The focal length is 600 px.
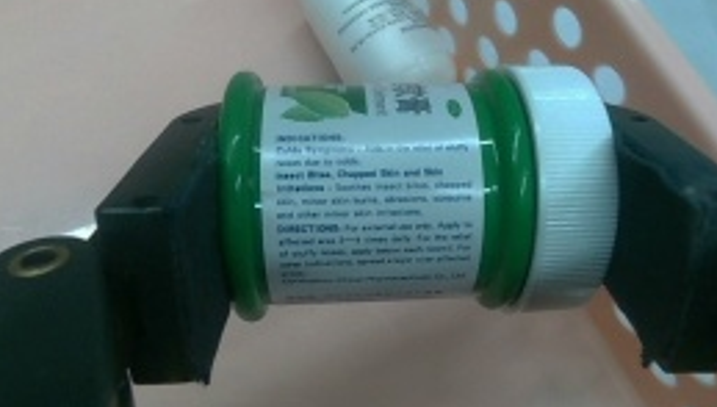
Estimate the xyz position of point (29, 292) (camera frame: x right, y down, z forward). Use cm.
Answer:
(-3.4, 0.9, 6.4)

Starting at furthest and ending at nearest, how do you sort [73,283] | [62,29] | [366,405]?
[62,29] → [366,405] → [73,283]

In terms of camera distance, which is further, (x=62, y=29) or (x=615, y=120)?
(x=62, y=29)

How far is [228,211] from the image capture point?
0.078m

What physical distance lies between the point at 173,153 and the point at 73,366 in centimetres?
3.1

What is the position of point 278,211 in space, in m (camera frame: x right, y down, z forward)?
(-0.010, 0.001, 0.078)

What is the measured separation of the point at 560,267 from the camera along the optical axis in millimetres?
80

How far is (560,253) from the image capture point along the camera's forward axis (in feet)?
0.258

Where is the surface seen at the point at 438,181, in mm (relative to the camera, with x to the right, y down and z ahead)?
(10, -3, 78)

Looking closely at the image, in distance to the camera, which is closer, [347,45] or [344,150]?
[344,150]

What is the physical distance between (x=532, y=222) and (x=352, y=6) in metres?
0.106

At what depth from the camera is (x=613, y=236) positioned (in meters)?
0.078

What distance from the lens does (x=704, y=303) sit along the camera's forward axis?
0.066 m

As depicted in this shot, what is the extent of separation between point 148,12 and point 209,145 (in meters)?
0.137

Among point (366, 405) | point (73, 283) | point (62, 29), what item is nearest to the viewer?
point (73, 283)

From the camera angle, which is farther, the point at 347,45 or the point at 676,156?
the point at 347,45

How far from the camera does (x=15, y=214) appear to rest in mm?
177

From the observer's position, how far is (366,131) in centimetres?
8.0

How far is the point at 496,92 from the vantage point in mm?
85

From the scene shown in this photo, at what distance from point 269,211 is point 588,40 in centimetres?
7.7

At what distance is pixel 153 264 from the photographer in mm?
66

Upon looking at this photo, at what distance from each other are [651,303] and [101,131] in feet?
0.537
